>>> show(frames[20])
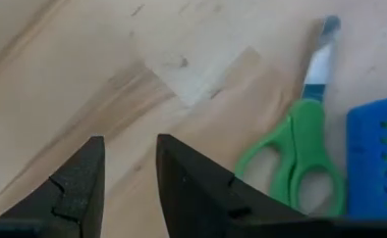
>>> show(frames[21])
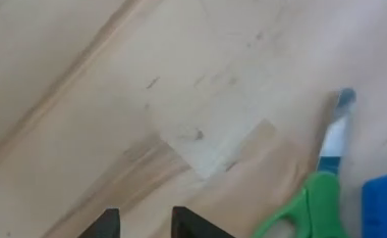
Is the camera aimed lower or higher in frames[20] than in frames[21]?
lower
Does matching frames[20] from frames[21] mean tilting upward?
no
